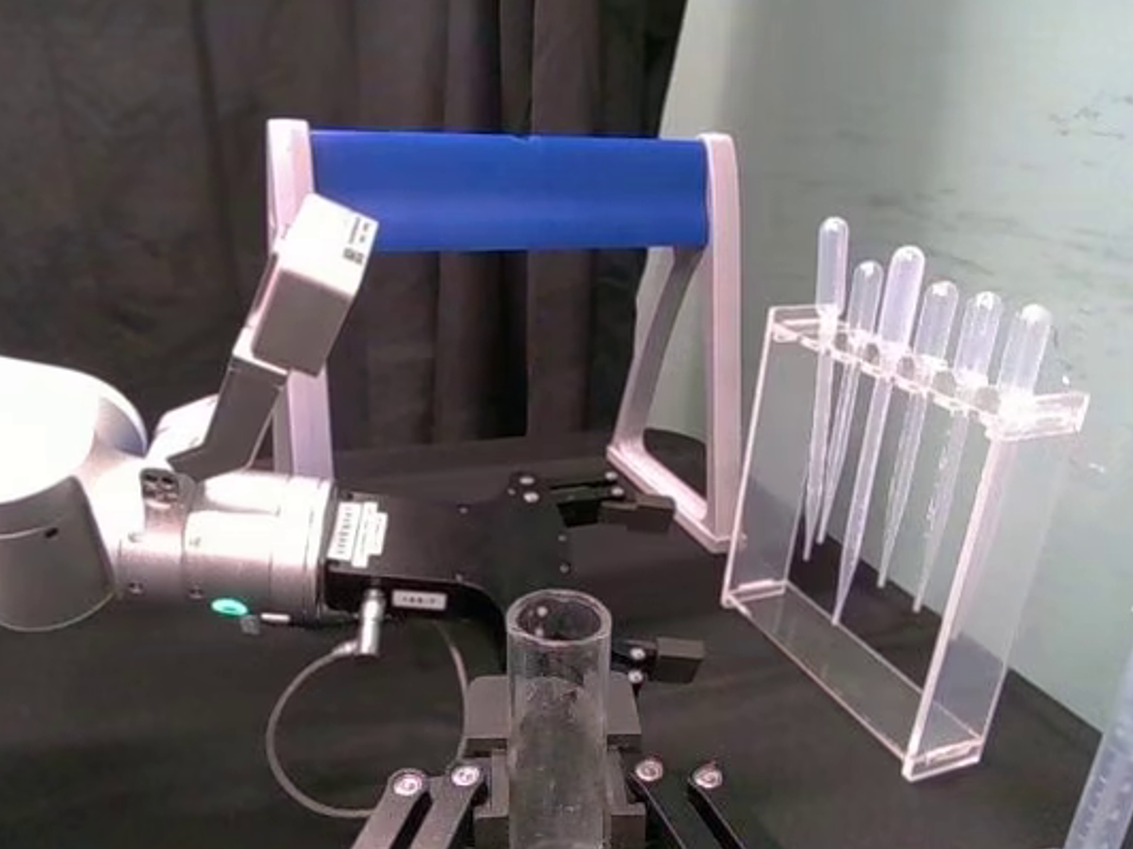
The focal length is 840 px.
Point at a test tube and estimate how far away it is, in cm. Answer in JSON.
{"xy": [556, 626], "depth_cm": 14.8}
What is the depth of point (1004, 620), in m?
0.384
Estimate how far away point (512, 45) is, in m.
0.929
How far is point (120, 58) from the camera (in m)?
1.024
